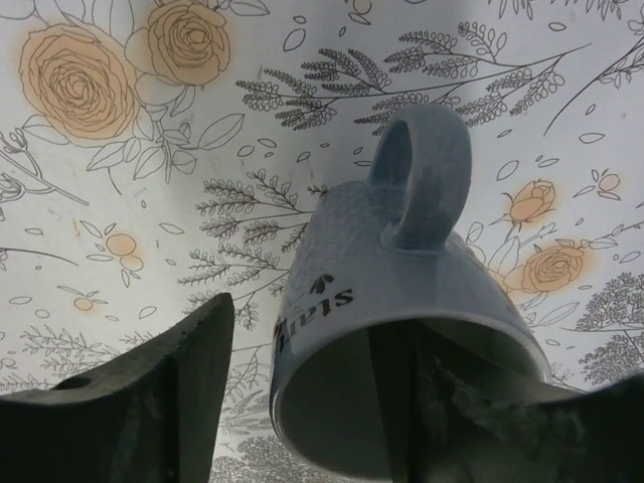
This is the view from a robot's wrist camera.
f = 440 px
Next: the grey mug at pixel x=375, y=271 or pixel x=278, y=83, which is closer to the camera? Answer: Closer: the grey mug at pixel x=375, y=271
What depth would a depth sensor at the camera report for pixel x=209, y=279? Answer: The depth is 193 mm.
Based on this photo, what's the distance between the grey mug at pixel x=375, y=271 and pixel x=468, y=178? Answer: Best guess: 29 mm.
Say the depth of pixel x=454, y=249. Answer: Maybe 109 mm.
Going by depth from the camera, is pixel x=164, y=438 the nearer one relative to pixel x=539, y=127? Answer yes or no. Answer: Yes
Could you figure out which of pixel x=468, y=178 and pixel x=264, y=435 is farther away? Answer: It would be pixel x=264, y=435.
Estimate the distance that separates pixel x=209, y=279 and pixel x=278, y=83. Answer: About 92 mm apart.
How far is pixel x=264, y=435 to pixel x=539, y=127? Answer: Around 222 mm, point to point.
